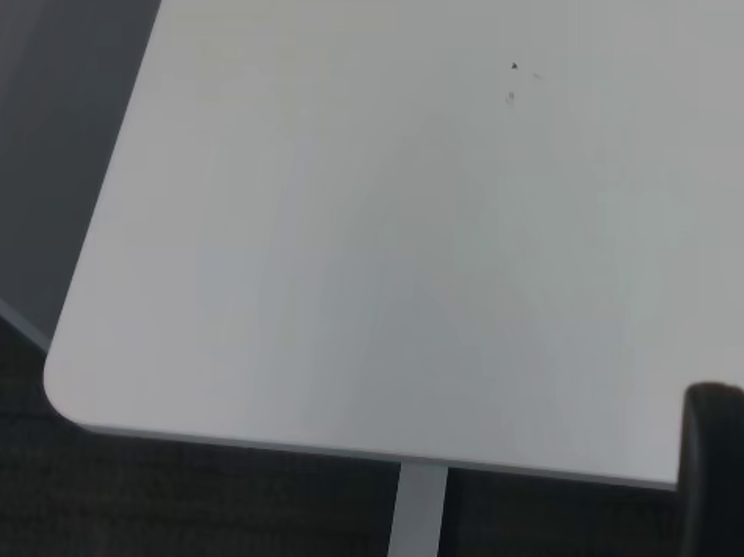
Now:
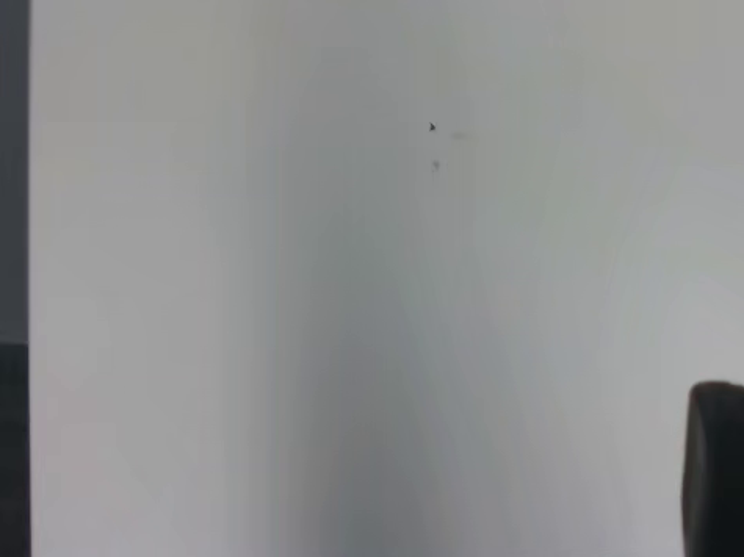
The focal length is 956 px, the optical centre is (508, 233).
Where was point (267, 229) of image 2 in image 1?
[346, 115]
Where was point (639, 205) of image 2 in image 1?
[692, 157]
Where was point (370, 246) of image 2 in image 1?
[436, 146]
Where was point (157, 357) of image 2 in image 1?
[217, 201]
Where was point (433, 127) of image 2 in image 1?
[515, 62]
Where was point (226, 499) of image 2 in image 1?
[246, 336]
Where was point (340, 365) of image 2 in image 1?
[385, 239]
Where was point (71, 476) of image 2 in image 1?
[105, 287]
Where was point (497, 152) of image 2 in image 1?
[569, 92]
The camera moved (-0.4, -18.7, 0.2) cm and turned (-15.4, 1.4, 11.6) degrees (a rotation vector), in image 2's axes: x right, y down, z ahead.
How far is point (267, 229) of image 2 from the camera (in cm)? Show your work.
In image 1: (346, 115)
Lens distortion: small
Without the rotation = (346, 115) rotated by (15.4, -1.4, -11.6) degrees = (261, -120)
Parallax in y = -120 − 229 = -349 px
Pixels from centre = -120 − 233 = -353 px
Depth = (focal length × move down − pixels from centre × move ahead) / parallax = (956 × (-18.7) − (-353) × 0.2) / (-349) = (-17877.2 − (-70.6)) / (-349) = -17806.6 / (-349) = 51.0 cm
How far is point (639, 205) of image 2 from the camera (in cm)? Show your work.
In image 1: (692, 157)
Lens distortion: small
Without the rotation = (692, 157) rotated by (15.4, -1.4, -11.6) degrees = (632, -148)
Parallax in y = -148 − 205 = -353 px
Pixels from centre = -148 − 233 = -381 px
Depth = (focal length × move down − pixels from centre × move ahead) / parallax = (956 × (-18.7) − (-381) × 0.2) / (-353) = (-17877.2 − (-76.2)) / (-353) = -17801 / (-353) = 50.4 cm
